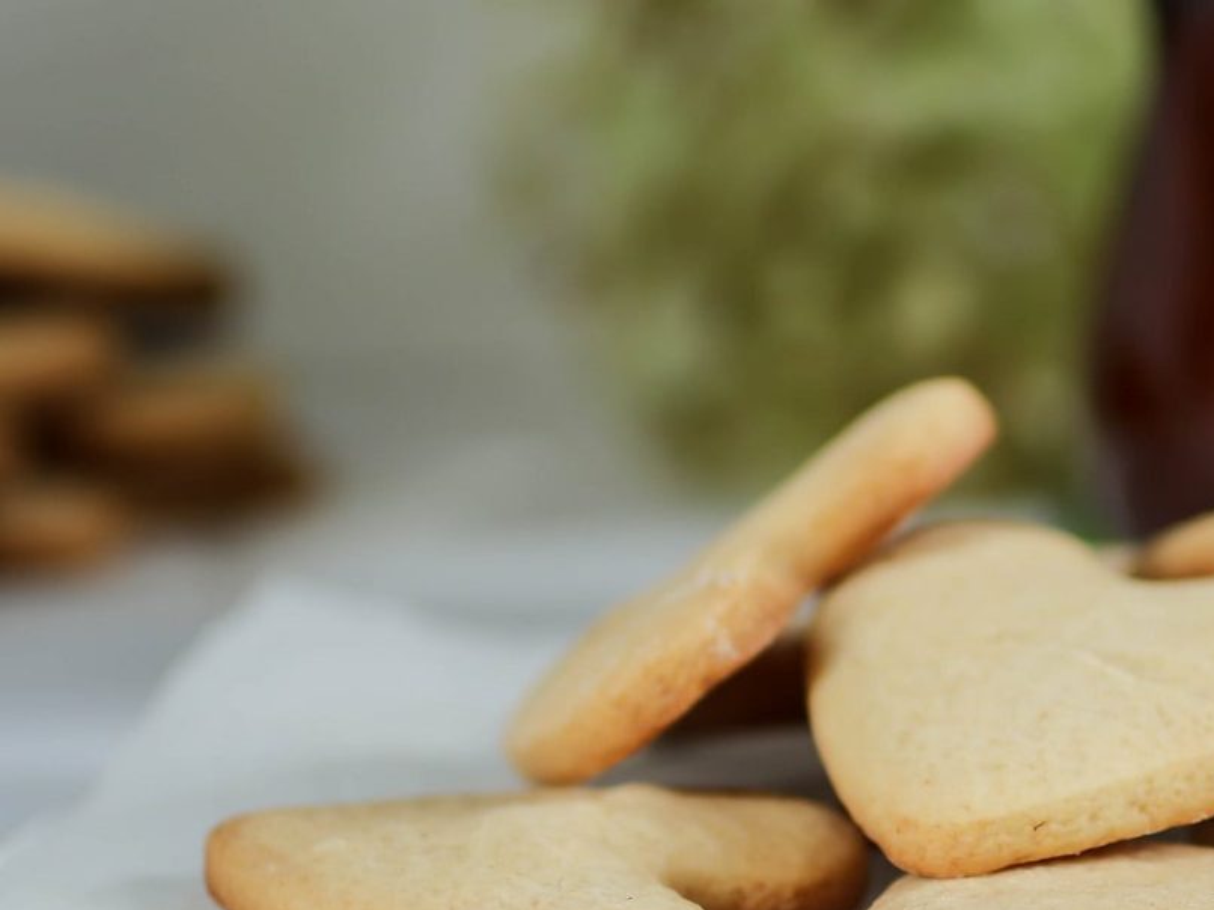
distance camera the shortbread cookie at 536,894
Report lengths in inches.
Around 12.4in

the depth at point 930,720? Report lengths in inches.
Around 13.1in

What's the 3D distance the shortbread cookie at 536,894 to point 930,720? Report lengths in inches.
Around 1.7in

